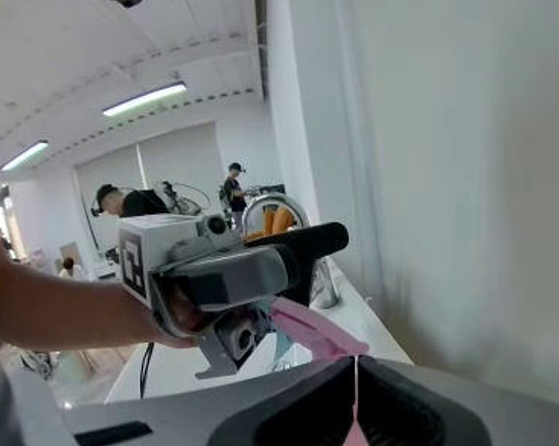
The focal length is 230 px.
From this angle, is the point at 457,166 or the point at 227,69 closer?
the point at 457,166

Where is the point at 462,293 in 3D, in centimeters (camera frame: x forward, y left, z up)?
(32.1, -32.9, -13.1)

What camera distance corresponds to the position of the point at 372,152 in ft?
1.999

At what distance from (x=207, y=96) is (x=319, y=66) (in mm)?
3914

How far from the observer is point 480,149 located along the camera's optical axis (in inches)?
9.25

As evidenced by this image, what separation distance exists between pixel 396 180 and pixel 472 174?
245mm

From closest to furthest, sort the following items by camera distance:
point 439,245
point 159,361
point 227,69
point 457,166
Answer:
point 457,166
point 439,245
point 159,361
point 227,69

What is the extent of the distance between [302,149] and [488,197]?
0.614 m

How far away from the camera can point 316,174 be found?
2.199 feet

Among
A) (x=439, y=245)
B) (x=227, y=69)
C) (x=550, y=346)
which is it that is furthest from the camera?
(x=227, y=69)

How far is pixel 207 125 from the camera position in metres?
4.095

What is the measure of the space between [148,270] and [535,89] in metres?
0.406

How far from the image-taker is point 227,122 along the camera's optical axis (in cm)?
404.2

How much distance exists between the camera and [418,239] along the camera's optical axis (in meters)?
0.451

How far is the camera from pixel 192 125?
161.28 inches

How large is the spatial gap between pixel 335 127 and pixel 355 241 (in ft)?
1.178

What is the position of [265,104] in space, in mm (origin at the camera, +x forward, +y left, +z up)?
(3948, 320, 2053)

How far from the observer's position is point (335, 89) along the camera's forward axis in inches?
24.65

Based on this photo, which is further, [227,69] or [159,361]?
[227,69]

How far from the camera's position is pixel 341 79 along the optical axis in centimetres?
62.1

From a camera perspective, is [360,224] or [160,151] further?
[160,151]

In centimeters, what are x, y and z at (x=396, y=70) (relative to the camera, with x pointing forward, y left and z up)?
(40.3, -22.5, 33.6)

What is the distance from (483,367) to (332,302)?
0.334 metres
